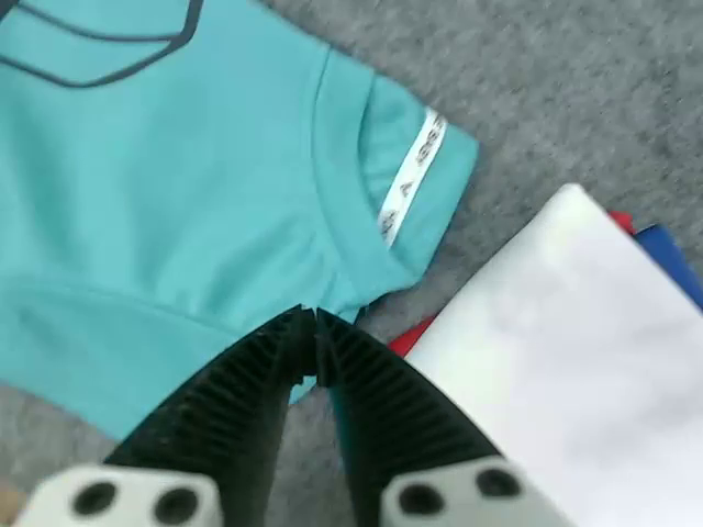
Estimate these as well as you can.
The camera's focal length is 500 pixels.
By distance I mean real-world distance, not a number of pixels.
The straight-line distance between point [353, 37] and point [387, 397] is fifteen centimetres.
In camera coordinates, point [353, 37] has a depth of nineteen centimetres.
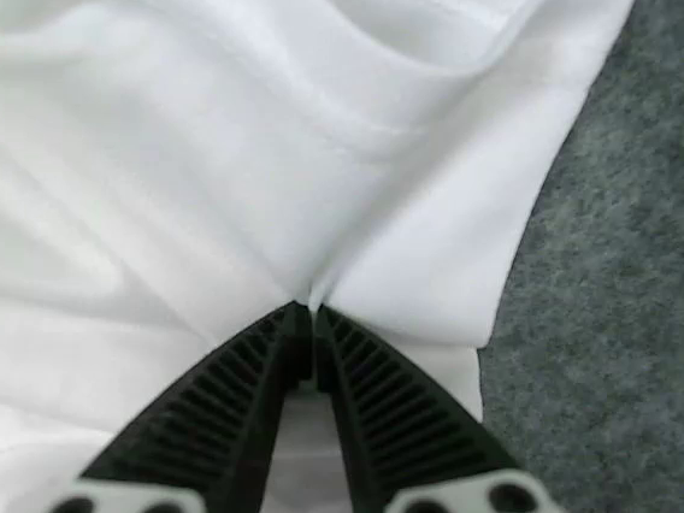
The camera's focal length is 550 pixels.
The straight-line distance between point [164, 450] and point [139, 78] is seven centimetres.
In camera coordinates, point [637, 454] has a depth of fourteen centimetres.
